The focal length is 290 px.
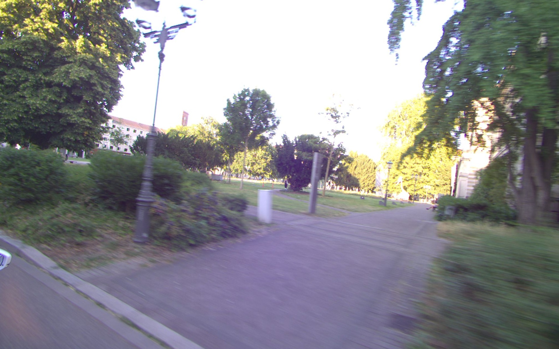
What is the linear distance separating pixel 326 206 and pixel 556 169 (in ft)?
29.6

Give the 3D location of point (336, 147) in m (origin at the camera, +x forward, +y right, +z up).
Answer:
(26.13, 5.08, 3.05)

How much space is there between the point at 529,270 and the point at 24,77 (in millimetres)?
27789

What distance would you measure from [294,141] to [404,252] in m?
24.6

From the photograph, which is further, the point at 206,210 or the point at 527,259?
the point at 206,210

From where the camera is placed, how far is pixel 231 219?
6.20 meters

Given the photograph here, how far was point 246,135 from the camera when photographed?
20.8 meters

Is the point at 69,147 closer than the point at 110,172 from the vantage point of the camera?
No

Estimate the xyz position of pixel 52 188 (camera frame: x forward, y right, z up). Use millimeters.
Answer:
(6015, -4784, -115)

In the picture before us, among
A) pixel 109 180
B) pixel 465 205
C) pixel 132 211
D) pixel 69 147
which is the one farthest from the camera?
pixel 69 147

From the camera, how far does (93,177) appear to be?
6.09 metres

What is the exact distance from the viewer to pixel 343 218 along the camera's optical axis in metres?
11.5

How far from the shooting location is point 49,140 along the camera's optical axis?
21939 mm

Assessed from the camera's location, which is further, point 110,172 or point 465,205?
point 465,205

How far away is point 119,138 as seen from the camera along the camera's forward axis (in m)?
32.0

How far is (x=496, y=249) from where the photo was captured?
3047 mm

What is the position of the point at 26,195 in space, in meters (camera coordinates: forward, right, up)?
(5.36, -4.74, -0.23)

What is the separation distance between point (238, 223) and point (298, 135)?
25.0 meters

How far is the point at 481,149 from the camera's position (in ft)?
35.4

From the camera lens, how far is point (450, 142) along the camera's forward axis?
12.8m

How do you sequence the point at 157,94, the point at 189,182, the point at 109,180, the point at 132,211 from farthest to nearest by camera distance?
the point at 189,182, the point at 132,211, the point at 109,180, the point at 157,94

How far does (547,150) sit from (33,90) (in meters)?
29.0

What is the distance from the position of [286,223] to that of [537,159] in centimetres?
795
